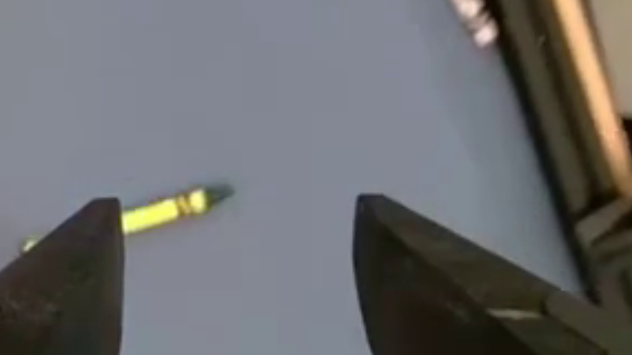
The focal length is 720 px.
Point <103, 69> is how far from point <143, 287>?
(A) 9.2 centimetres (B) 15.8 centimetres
(A)
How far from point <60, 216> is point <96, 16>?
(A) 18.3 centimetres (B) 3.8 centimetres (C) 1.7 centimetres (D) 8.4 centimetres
(D)
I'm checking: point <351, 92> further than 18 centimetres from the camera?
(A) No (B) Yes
(B)
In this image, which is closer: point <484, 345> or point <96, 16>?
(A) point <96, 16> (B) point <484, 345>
(B)
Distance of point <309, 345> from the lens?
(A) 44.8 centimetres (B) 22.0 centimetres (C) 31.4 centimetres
(C)
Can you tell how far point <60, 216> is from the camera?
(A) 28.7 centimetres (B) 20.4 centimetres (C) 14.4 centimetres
(A)
